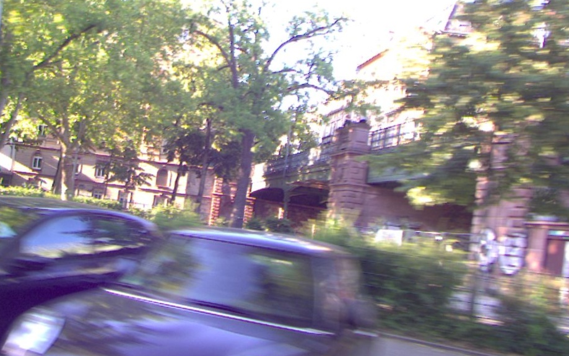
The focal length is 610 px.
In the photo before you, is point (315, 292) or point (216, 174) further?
point (216, 174)

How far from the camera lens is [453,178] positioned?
11.0 m

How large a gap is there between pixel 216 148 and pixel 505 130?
3813cm

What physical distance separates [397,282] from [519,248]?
11.4 meters

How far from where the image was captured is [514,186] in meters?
12.2

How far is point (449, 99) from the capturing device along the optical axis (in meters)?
10.4

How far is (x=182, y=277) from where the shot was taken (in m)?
4.88

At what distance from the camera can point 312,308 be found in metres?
3.70

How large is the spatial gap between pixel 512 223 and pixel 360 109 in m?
12.7

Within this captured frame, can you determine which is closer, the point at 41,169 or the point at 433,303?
the point at 433,303

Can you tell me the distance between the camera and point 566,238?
19.6 meters

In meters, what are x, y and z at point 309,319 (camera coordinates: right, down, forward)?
(0.15, 0.89, 4.00)

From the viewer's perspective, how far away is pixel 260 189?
195 ft

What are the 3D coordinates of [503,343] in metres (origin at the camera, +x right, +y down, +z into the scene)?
(3.34, 2.51, 10.13)

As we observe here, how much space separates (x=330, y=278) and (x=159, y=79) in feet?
115

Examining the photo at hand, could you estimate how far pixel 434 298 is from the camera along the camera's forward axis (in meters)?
11.1

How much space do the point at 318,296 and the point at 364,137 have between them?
1283 inches

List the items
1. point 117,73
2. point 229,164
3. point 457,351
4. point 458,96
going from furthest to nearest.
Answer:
point 229,164 → point 117,73 → point 458,96 → point 457,351

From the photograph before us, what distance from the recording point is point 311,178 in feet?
149

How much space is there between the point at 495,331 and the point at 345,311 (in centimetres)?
750

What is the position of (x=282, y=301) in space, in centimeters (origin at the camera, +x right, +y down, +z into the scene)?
(-3, 87, 452)

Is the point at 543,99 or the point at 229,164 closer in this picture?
the point at 543,99

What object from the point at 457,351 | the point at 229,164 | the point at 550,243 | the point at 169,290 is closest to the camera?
the point at 169,290
